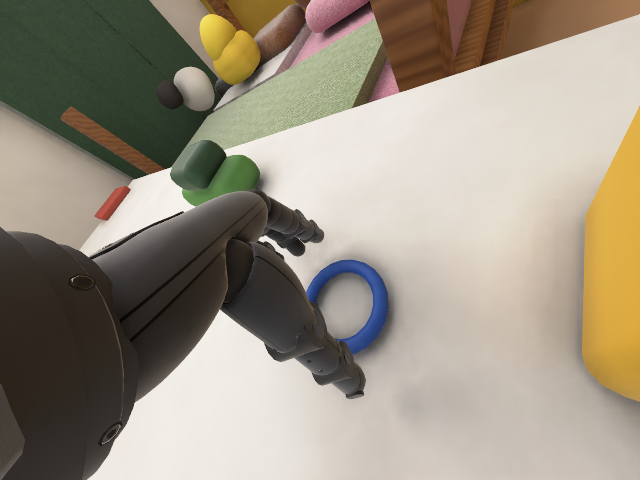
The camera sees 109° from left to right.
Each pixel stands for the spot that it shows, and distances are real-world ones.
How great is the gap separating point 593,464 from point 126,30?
2586 millimetres

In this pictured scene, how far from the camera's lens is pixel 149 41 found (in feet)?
5.51

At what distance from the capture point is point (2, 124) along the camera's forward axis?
4.333 ft

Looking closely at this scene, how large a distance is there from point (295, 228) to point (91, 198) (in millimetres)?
2182

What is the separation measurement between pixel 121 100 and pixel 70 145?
448 millimetres

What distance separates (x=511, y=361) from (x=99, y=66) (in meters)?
2.41

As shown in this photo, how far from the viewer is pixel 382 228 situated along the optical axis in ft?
0.70

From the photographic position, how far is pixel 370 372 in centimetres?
16.2

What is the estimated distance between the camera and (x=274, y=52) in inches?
54.58

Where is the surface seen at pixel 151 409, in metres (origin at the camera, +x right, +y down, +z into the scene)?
(-0.201, 0.202, 0.273)

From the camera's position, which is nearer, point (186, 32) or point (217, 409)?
point (217, 409)

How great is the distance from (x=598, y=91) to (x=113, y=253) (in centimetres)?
30.0

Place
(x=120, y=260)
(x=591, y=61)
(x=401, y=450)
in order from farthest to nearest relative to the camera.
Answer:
(x=591, y=61), (x=401, y=450), (x=120, y=260)

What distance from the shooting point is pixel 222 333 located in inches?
10.52

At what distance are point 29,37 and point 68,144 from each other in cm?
55.5

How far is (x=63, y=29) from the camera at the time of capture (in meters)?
1.38

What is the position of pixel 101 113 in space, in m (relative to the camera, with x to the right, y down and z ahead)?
(-1.457, -0.844, 1.528)

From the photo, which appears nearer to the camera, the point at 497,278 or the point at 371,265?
the point at 497,278

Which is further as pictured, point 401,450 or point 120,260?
point 401,450

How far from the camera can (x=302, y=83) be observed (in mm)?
925

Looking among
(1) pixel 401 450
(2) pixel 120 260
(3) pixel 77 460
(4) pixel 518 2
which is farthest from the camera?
(4) pixel 518 2

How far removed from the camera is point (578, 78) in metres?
0.18

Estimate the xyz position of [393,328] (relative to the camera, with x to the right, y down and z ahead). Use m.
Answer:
(0.054, 0.065, 0.167)
